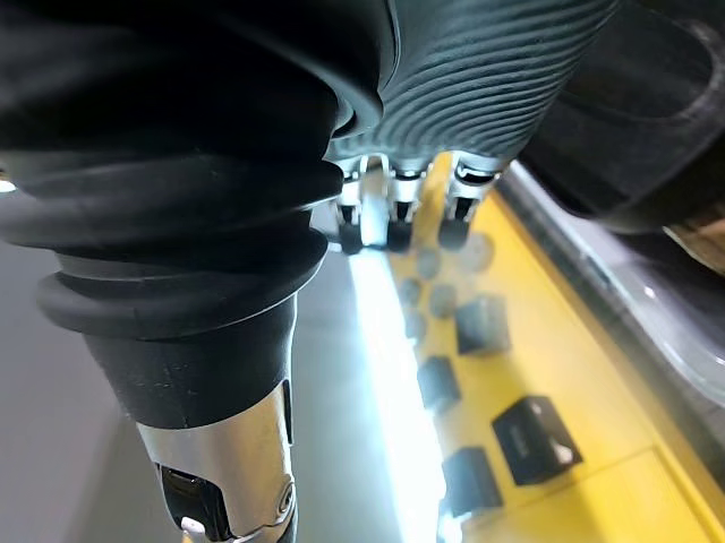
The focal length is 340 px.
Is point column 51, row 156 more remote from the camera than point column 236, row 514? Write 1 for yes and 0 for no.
0
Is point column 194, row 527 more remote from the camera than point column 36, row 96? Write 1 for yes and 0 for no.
1
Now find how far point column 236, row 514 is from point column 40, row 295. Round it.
Approximately 6 centimeters.
